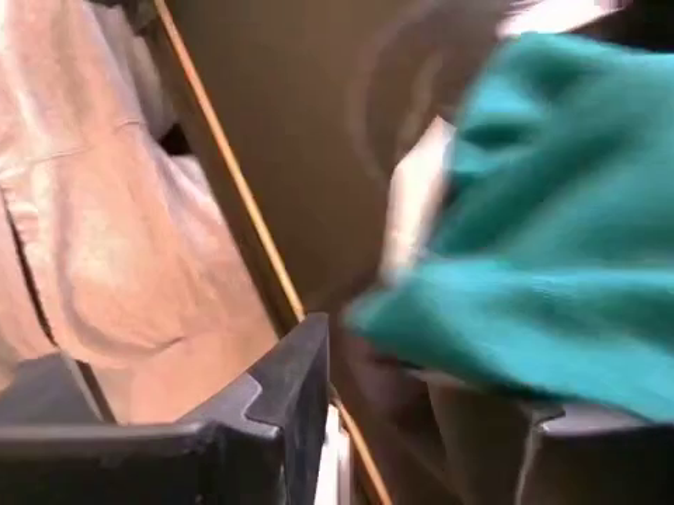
the peach towel at 48,223 camera depth	485 millimetres
depth reading for the surface at 419,63	233 millimetres
depth at the surface at 107,319	525 millimetres
